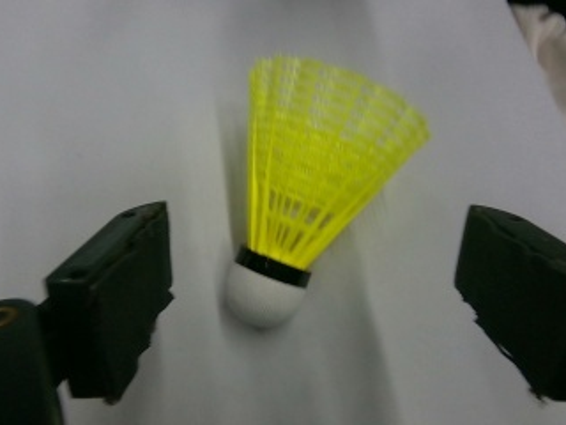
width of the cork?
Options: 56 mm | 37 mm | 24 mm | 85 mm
24 mm
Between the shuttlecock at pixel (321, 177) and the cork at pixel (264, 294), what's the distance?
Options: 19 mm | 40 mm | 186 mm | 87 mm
40 mm
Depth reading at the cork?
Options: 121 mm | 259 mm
121 mm
